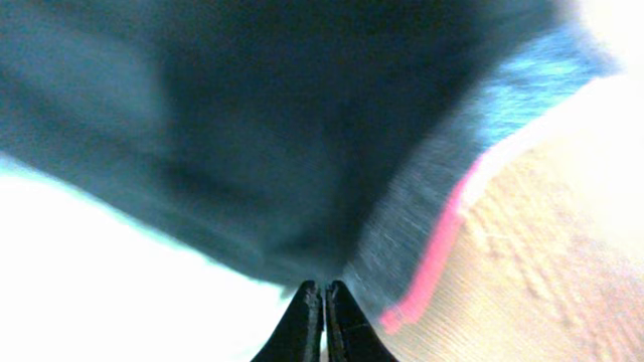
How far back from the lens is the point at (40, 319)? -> ~184mm
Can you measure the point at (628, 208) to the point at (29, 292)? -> ~527mm
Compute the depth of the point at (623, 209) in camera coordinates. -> ~351mm
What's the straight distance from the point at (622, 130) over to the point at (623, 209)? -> ~93mm
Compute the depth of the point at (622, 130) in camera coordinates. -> ~319mm
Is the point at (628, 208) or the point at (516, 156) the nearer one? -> the point at (516, 156)
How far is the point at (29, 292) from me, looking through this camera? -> ~178mm
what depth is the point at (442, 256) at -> ~278mm
